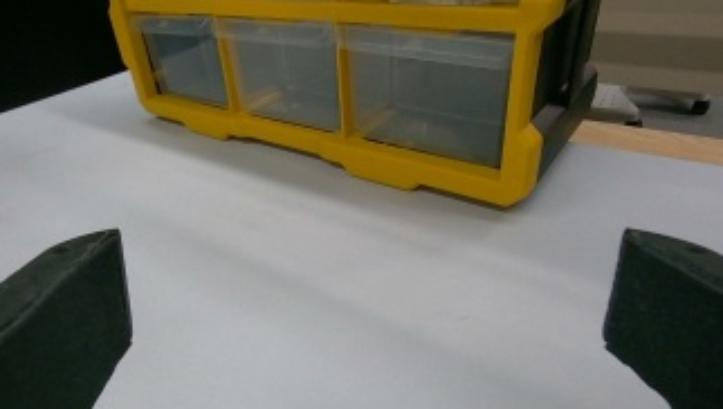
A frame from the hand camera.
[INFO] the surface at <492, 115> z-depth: 29.2cm
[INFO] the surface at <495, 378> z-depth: 20.4cm
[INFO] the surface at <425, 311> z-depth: 23.9cm
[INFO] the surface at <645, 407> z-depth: 18.9cm
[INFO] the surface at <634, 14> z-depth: 119.7cm
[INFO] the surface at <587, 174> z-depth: 34.1cm
